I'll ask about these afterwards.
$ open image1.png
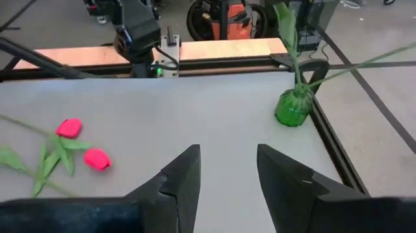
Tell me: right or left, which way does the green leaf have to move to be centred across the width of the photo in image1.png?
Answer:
Right
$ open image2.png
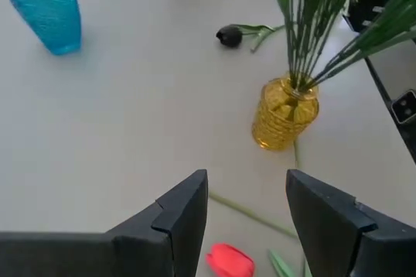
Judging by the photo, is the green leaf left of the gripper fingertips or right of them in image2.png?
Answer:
Right
